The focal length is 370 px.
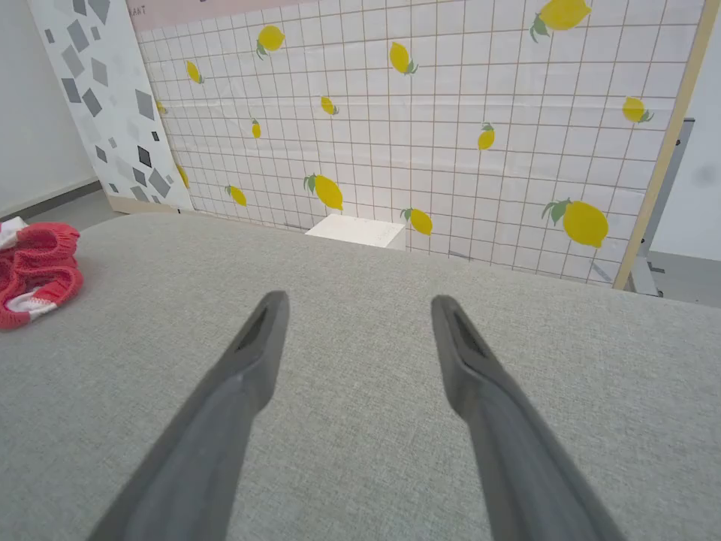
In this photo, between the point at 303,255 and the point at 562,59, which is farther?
the point at 562,59

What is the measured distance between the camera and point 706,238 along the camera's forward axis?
0.806 metres

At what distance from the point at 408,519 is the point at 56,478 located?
0.182m

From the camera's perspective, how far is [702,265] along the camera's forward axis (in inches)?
32.94

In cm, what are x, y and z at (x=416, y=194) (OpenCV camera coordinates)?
(13.0, -17.4, 86.6)

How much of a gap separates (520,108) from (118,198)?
152.8cm

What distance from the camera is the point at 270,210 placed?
1.114m

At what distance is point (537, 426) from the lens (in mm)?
68

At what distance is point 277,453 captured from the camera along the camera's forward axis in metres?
0.189

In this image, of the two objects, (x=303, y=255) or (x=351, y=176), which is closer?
(x=303, y=255)

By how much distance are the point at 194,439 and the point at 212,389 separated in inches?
0.47

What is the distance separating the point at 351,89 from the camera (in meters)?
0.805

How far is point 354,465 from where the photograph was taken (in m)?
0.182

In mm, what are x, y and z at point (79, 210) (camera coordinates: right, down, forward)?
(-1281, -273, 1627)

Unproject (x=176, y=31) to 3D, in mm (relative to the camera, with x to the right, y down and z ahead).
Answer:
(-474, -618, 926)

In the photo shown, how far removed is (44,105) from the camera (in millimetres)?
1548

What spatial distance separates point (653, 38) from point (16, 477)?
2.827ft

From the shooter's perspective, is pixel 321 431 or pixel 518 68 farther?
pixel 518 68

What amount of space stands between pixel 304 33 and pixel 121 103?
2.487ft

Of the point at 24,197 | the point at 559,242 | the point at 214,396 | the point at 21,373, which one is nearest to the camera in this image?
the point at 214,396

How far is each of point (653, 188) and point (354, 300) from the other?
2.104 ft

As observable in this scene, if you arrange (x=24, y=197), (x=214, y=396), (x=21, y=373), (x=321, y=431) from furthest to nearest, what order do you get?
(x=24, y=197) → (x=21, y=373) → (x=321, y=431) → (x=214, y=396)

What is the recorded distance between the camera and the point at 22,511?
17.1 centimetres
